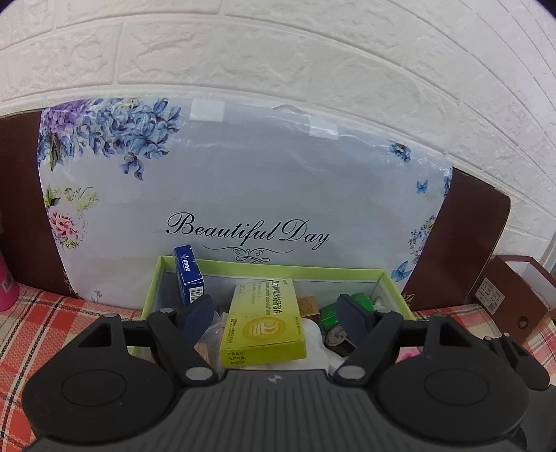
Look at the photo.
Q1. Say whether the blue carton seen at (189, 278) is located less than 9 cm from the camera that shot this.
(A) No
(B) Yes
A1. A

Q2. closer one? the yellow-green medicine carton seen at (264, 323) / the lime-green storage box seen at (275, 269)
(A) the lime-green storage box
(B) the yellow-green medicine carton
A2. B

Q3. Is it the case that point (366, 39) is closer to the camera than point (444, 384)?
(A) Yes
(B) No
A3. B

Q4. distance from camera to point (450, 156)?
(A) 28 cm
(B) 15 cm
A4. A

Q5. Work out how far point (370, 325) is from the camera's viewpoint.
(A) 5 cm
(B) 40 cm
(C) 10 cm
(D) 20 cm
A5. C

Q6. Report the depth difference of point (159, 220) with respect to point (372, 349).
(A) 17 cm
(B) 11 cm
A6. A

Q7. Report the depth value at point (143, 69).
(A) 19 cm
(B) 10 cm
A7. A

